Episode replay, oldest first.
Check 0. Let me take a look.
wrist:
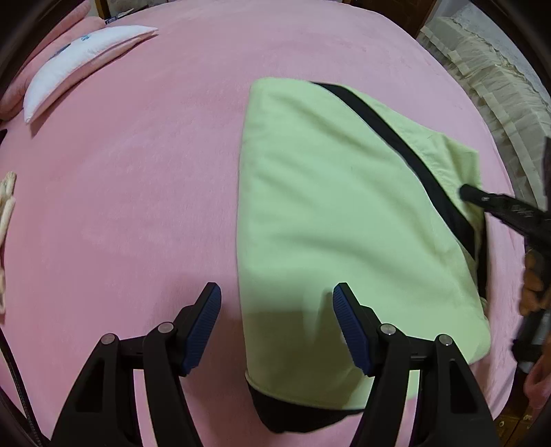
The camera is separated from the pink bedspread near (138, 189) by 16.9 cm.
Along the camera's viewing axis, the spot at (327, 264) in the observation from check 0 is 15.0 cm out.
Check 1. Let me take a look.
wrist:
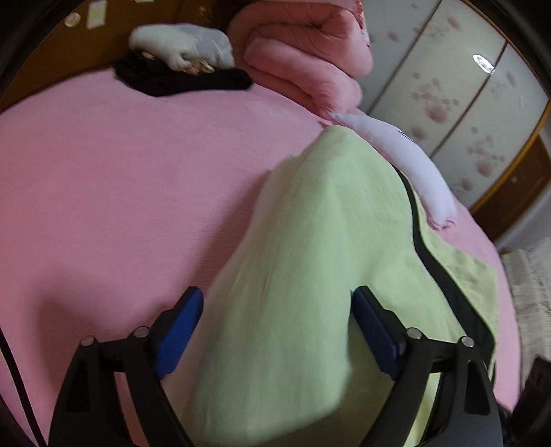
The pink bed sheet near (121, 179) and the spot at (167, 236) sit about 9.5 cm from each other.
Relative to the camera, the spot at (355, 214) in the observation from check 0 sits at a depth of 16.0 cm.
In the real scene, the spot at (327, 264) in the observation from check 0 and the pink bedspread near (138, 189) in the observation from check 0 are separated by 18.0 cm, point to point.
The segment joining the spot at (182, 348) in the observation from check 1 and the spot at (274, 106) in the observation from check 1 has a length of 55.5 cm.
